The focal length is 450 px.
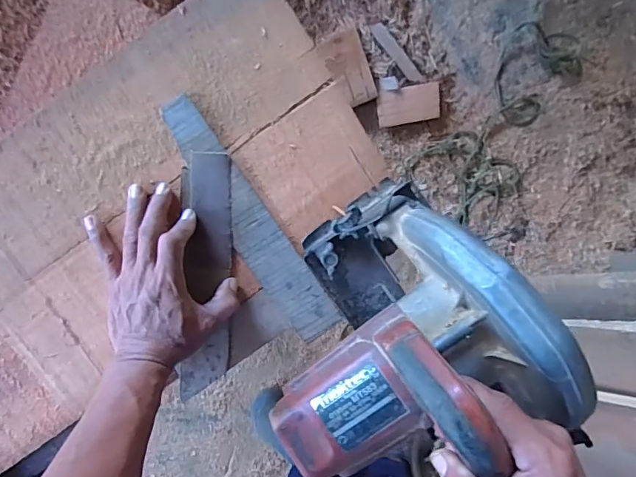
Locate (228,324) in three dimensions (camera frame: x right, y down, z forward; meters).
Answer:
(-0.092, 0.087, 0.446)

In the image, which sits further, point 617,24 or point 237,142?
point 617,24

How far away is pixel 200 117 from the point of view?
16.70 inches

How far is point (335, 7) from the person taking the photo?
2.961 ft

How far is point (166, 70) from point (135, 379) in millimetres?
280

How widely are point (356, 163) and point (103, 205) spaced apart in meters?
0.247

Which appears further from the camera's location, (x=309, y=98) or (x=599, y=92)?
(x=599, y=92)

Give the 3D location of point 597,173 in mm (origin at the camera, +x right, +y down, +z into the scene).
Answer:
(568, -129, 982)

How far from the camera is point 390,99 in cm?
93.1

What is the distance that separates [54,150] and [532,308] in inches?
16.67

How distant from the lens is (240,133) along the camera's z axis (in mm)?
438

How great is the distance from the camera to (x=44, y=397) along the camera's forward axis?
0.451 metres

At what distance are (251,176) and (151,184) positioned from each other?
9.6 cm

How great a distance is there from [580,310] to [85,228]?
2.811ft

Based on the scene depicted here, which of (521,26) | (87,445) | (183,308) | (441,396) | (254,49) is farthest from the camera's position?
(521,26)

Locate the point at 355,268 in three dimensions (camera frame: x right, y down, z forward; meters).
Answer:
(0.036, 0.032, 0.458)

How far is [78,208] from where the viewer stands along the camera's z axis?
0.420 m

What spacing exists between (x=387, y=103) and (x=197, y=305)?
0.665 metres

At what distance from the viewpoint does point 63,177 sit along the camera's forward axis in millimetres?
417

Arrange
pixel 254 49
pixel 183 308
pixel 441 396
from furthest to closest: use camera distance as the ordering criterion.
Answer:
1. pixel 254 49
2. pixel 183 308
3. pixel 441 396

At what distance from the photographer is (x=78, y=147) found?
418 mm

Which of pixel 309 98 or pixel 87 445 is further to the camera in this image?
pixel 309 98

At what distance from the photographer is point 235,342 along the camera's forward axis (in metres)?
0.448
